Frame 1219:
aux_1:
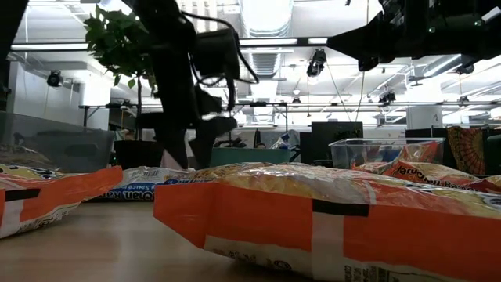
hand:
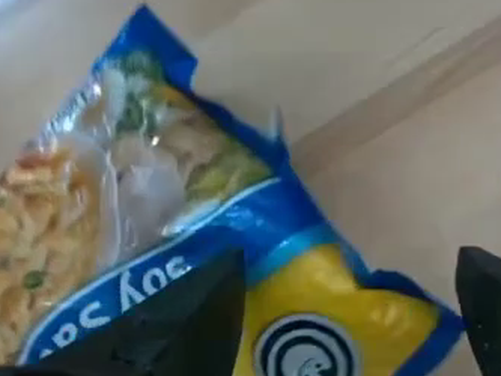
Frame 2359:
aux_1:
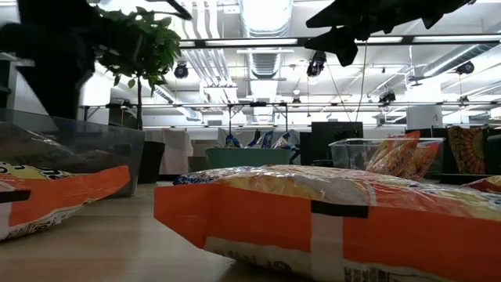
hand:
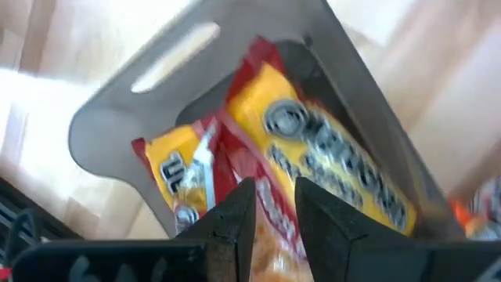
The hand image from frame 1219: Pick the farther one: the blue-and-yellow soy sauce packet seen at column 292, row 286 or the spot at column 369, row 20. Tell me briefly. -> It's the spot at column 369, row 20.
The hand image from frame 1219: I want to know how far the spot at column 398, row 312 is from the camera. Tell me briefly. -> 9.8 cm or so.
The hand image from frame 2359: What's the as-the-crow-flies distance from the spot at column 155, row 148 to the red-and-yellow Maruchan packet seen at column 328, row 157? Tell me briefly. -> It comes to 10.1 cm.
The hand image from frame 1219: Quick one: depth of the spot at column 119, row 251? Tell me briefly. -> Close to 11.3 cm.
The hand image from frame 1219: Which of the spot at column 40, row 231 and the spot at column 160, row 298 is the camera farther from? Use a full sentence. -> The spot at column 40, row 231 is the more distant one.
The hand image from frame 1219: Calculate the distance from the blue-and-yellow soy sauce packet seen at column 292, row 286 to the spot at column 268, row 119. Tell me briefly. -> roughly 6.0 cm
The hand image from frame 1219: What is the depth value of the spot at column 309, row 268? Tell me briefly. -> 10.2 cm, roughly.
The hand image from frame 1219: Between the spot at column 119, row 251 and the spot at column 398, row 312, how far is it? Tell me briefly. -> It's about 6.2 cm.
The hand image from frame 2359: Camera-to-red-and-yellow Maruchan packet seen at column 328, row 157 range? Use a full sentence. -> The red-and-yellow Maruchan packet seen at column 328, row 157 sits about 13.5 cm away.
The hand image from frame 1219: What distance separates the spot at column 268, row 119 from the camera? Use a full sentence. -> The camera is 14.5 cm from the spot at column 268, row 119.
